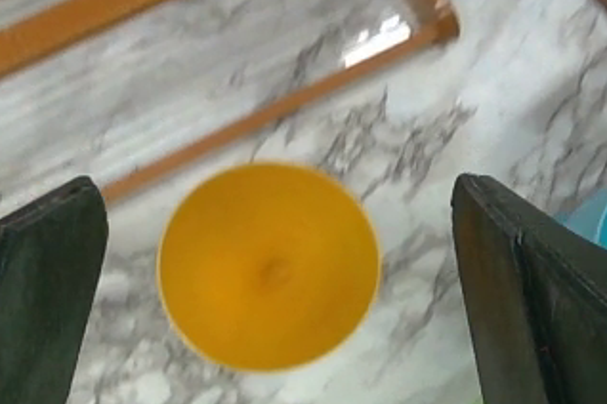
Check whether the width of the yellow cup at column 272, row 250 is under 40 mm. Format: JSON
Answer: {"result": false}
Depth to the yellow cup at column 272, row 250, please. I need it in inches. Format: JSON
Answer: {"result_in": 14.3}
